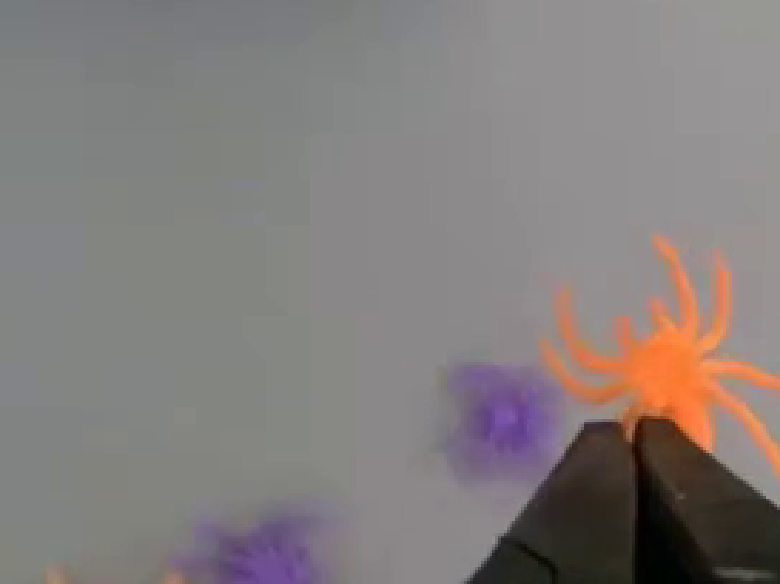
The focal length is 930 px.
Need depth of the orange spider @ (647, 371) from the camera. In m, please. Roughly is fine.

0.23 m

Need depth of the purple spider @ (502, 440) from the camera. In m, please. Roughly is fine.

0.21 m

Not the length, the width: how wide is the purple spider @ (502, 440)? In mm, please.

24 mm

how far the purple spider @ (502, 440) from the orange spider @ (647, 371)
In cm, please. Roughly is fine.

5 cm

